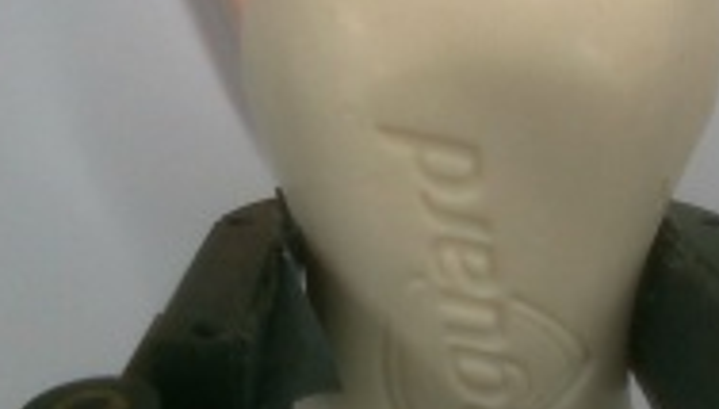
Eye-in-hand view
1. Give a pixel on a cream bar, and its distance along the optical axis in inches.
(476, 246), 3.4 inches
